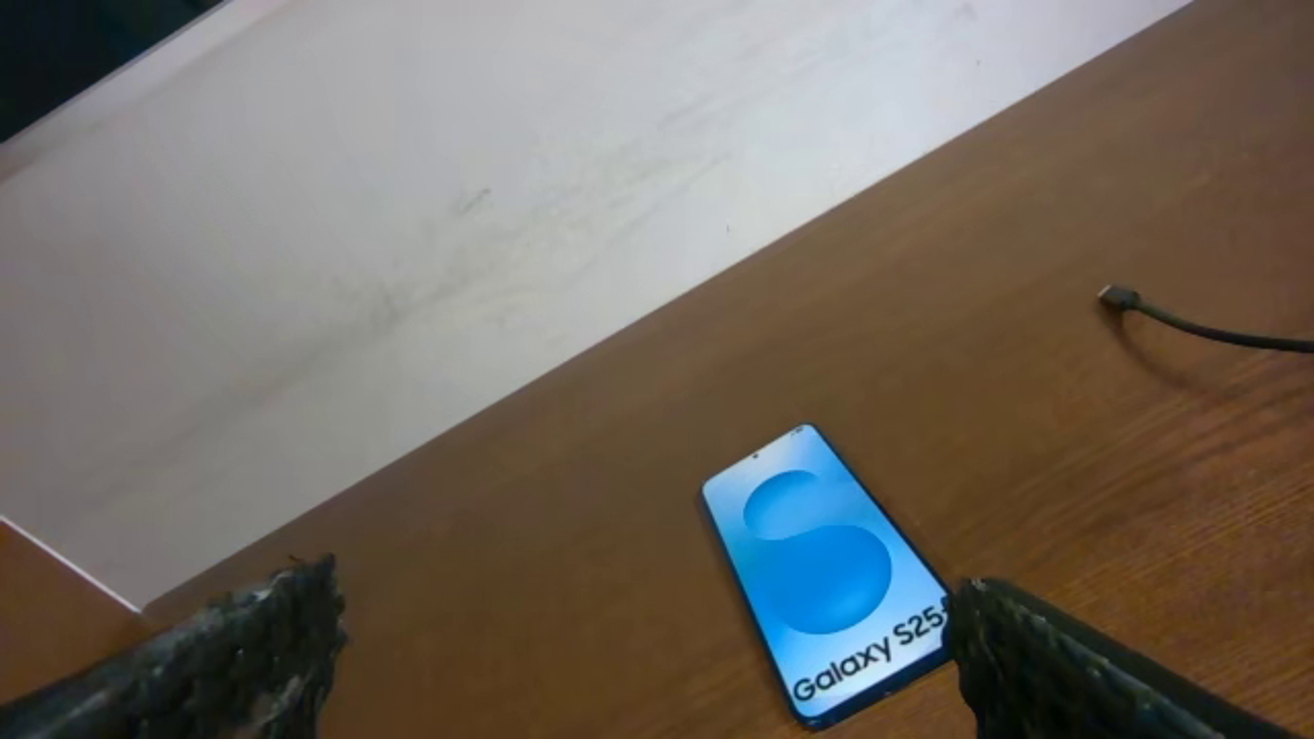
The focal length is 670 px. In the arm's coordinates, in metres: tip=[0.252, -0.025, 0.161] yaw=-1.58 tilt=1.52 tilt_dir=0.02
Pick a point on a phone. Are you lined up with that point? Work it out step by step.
Phone: pixel (846, 594)
Going straight down, the gripper lands: below the image
Offset right in the image ~ 0.000 m
Offset up in the image ~ 0.133 m
Image right, in the arm's axes = (cos(yaw), sin(yaw)) = (cos(-1.58), sin(-1.58)) = (-0.009, -1.000)
Image up, in the arm's axes = (-sin(yaw), cos(yaw)) = (1.000, -0.009)
Move = offset right * image right + offset up * image up = 0.000 * (-0.009, -1.000) + 0.133 * (1.000, -0.009) = (0.133, -0.001) m
Goal = tip + move = (0.252, -0.025) + (0.133, -0.001) = (0.385, -0.026) m
Length of the move = sqrt(0.133**2 + (-0.001)**2) = 0.133 m
Lined up (within 0.02 m)? 0.133 >= 0.02, so no
